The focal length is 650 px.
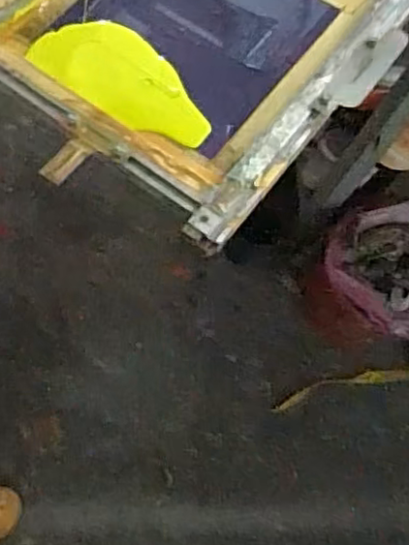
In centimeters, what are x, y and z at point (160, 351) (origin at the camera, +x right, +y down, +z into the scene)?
(-9.8, 17.0, 141.6)

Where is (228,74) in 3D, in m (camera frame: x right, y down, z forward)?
(0.027, -0.231, 0.748)

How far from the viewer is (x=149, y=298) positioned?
1.441 metres

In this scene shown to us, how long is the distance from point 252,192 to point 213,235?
2.56 inches

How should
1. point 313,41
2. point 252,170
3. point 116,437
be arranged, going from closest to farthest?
1. point 252,170
2. point 313,41
3. point 116,437

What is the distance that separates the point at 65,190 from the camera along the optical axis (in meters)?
1.459

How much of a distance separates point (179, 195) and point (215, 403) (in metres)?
0.818

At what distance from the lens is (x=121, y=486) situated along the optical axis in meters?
1.297

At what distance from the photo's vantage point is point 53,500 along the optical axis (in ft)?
4.137

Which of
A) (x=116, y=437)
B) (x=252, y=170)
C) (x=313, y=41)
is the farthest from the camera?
(x=116, y=437)

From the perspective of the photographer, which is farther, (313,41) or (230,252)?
(230,252)

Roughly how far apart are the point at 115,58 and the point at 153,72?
4.7cm

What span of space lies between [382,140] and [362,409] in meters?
0.600

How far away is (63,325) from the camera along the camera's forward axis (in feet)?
4.582

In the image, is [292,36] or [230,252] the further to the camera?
[230,252]

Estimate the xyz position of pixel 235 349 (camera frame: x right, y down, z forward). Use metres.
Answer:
(0.063, 0.166, 1.438)

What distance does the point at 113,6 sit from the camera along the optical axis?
76.6cm

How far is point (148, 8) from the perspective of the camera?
0.774m

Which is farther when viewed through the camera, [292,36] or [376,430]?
[376,430]

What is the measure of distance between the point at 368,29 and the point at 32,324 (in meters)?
0.932

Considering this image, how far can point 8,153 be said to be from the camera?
1.480 m

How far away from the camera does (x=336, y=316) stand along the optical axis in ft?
4.816

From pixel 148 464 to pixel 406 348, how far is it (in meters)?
0.619
